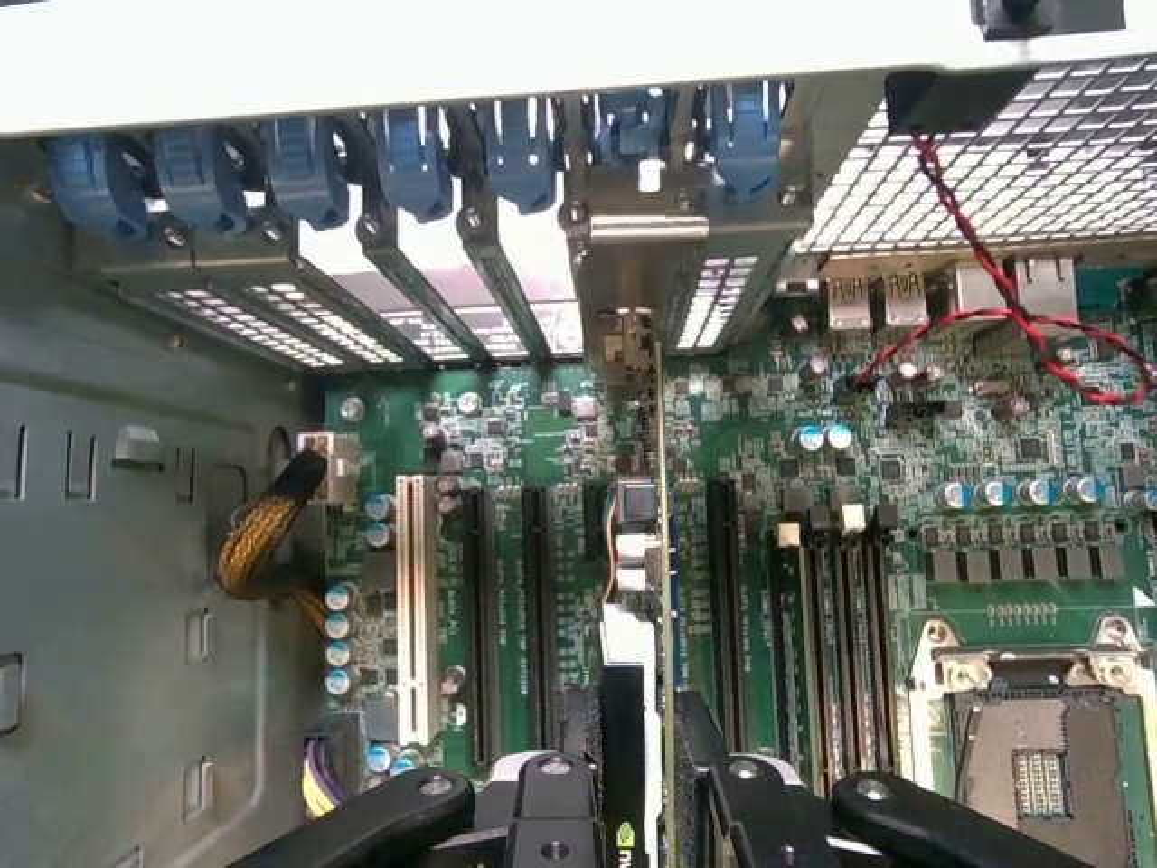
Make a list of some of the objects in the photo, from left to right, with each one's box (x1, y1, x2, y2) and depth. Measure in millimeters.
1. black and yellow cable: [215, 450, 327, 629]; 181 mm
2. black and yellow cable: [302, 760, 336, 819]; 206 mm
3. green motherboard: [325, 333, 1157, 864]; 227 mm

